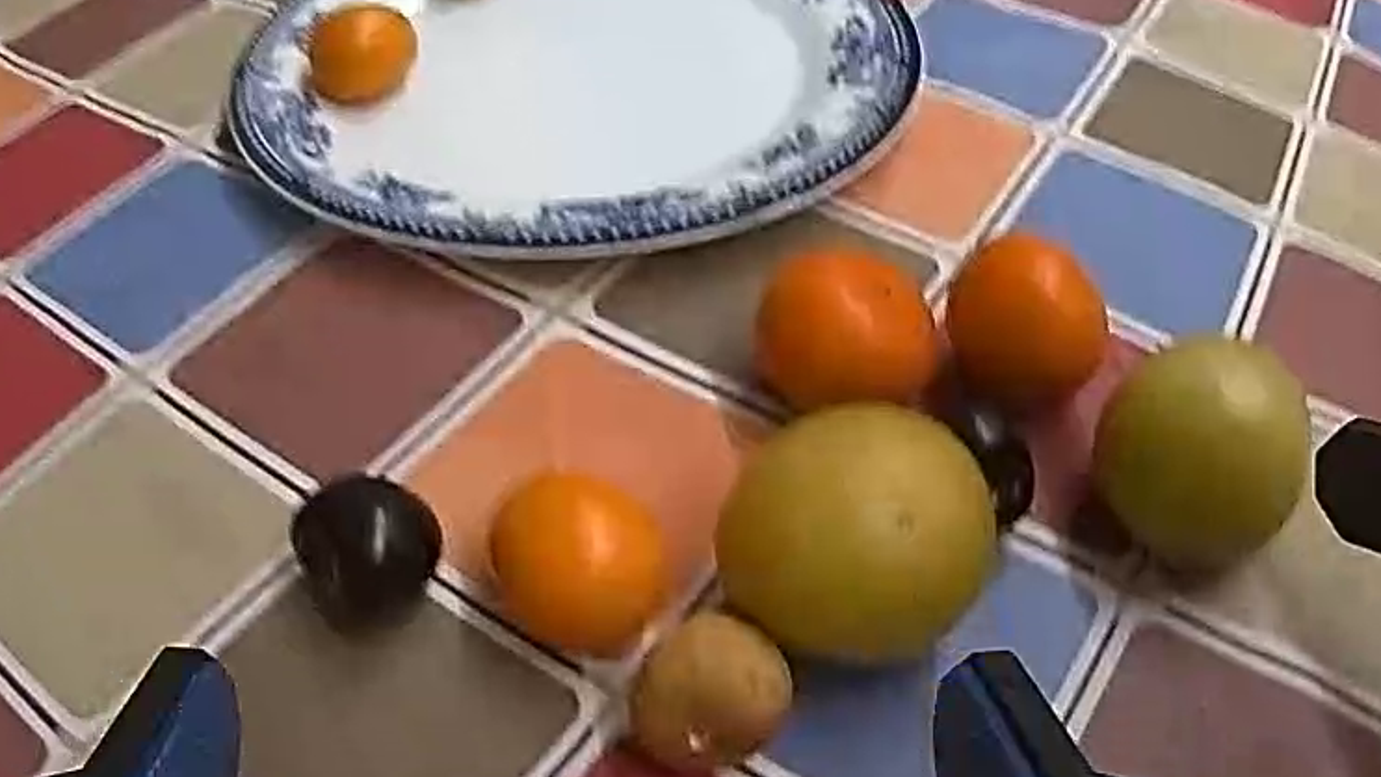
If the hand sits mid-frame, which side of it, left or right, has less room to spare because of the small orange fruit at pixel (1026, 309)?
Right
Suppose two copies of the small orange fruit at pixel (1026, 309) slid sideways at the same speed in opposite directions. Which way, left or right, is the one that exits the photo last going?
Left
